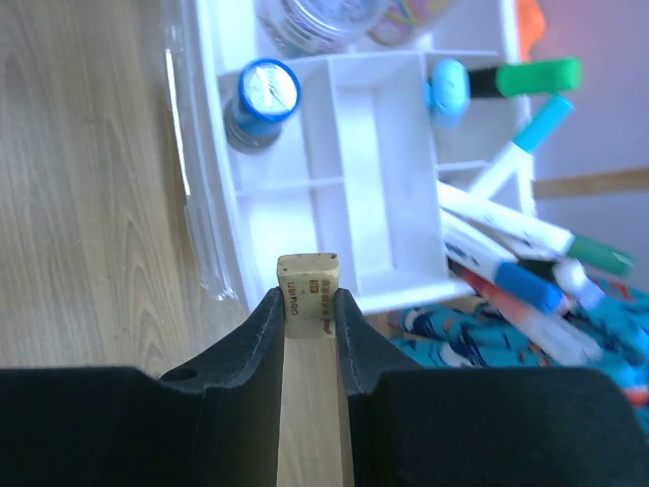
Operator: What would you say the width of the tan block is? Measure in mm.
Robot: 18 millimetres
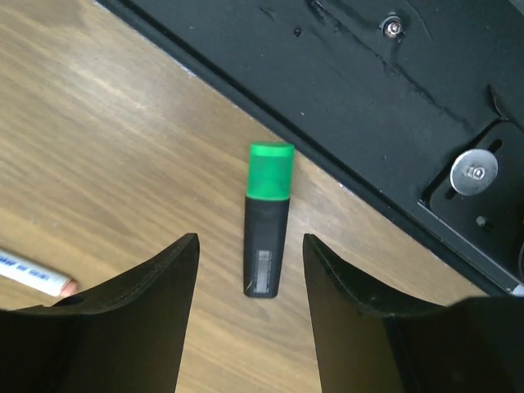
Operator: What would you say the width of the green-capped black highlighter is?
A) 54 millimetres
B) 26 millimetres
Robot: B
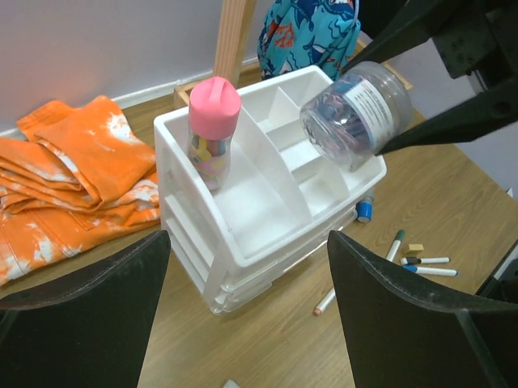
Operator: What would you say the width of the jar is?
A) 69 millimetres
B) 104 millimetres
C) 156 millimetres
D) 46 millimetres
Robot: A
